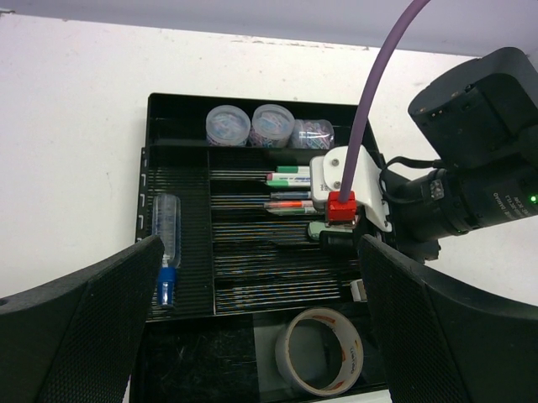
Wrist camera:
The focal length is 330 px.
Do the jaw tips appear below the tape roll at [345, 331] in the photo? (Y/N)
N
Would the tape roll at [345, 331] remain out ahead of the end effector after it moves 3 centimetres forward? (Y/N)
Y
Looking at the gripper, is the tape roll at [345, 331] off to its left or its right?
Right
